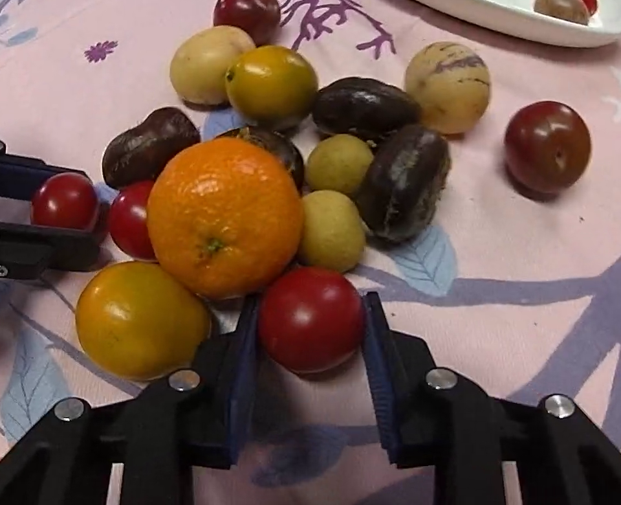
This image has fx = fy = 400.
1. How far off is the spot at pixel (203,52) from whoever took this picture?
Options: 8 cm | 16 cm | 69 cm | 34 cm
16 cm
2. In this picture, how far from the camera is the spot at pixel (336,290)?
Options: 19 cm | 11 cm
11 cm
3. I'd like to know how much farther the spot at pixel (505,43) is than the spot at pixel (548,377) from where the camera is.
Options: 15 cm | 9 cm
9 cm
4. depth of the spot at pixel (270,491)
Options: 10 cm | 16 cm
10 cm
